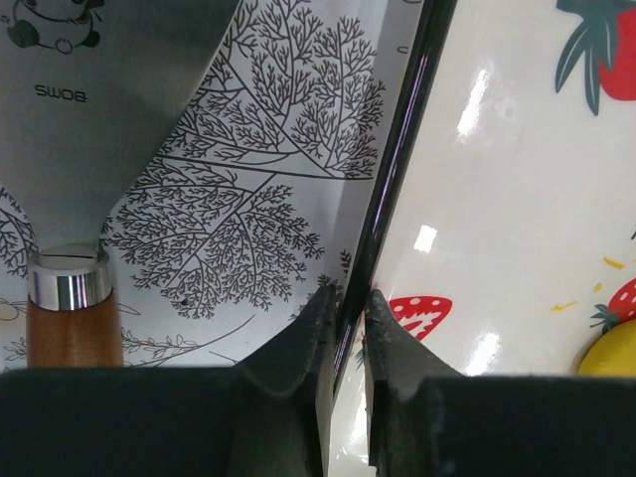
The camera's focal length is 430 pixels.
Operator: Pixel <606, 328> is how far from the camera, in meters? Leave out the unit.
Robot: 0.194
Operator: How much further away from here is pixel <199, 278> than pixel <459, 63>, in meters? Leave out the unit.
Robot: 0.027
Operator: 0.2 meters — is pixel <213, 276> closer than that to the camera? Return a boolean.
Robot: True
Operator: What is the distance between the camera and pixel <471, 154>, in meters? Leave out the unit.
Robot: 0.136
